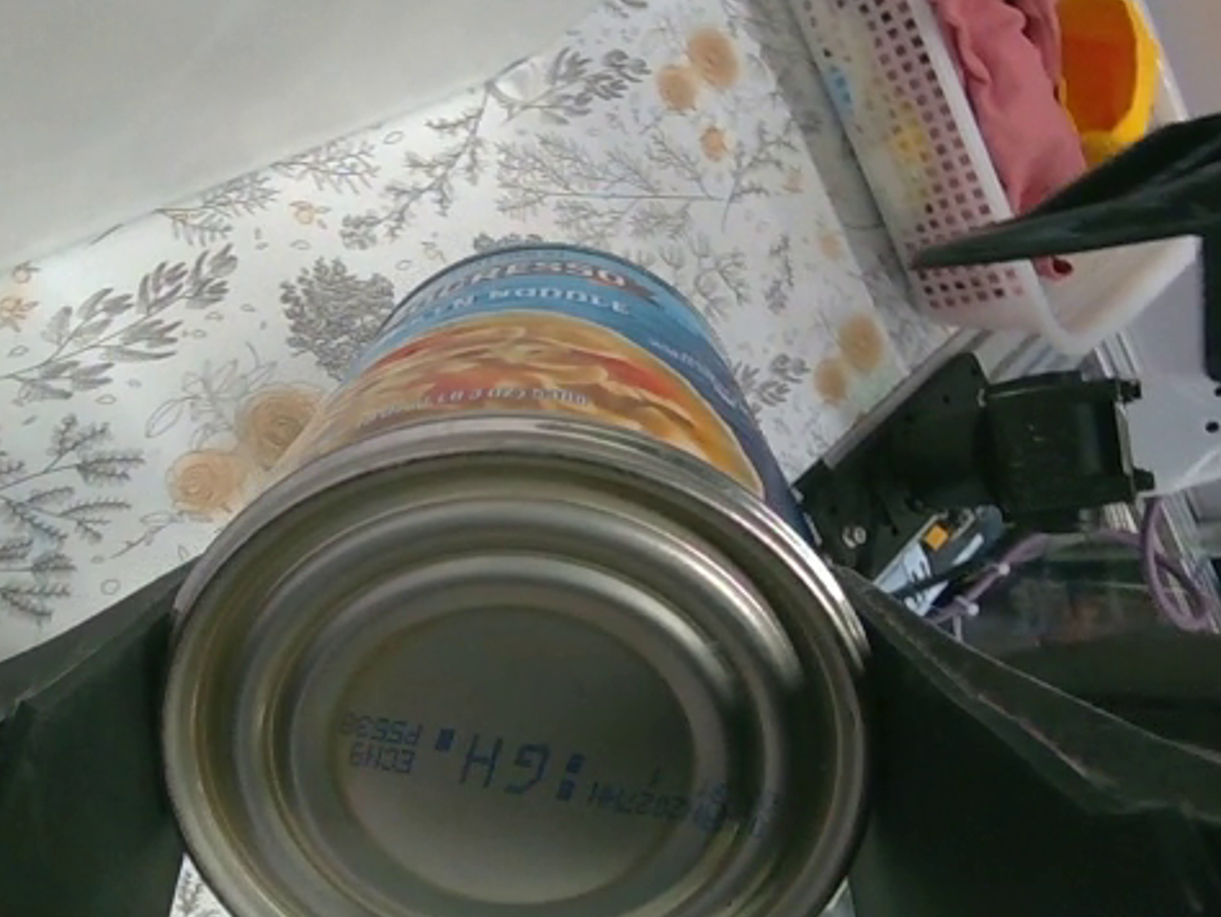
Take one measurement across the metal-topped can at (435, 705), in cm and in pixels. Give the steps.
Real size ≈ 7.6 cm
Opposite edges: (184, 833), (797, 521)
Apparent size = √((797 − 184)² + (833 − 521)²) = 688 px
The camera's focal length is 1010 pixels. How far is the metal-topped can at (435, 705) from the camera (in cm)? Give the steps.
Depth = focal length × real size ÷ apparent size = 1010 × 7.6 ÷ 688 = 11.2 cm
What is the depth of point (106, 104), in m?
0.270
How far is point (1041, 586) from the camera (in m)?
0.698
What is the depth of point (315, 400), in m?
0.450
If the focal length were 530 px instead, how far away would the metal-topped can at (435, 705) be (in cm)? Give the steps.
Depth = focal length × real size ÷ apparent size = 530 × 7.6 ÷ 688 = 5.9 cm
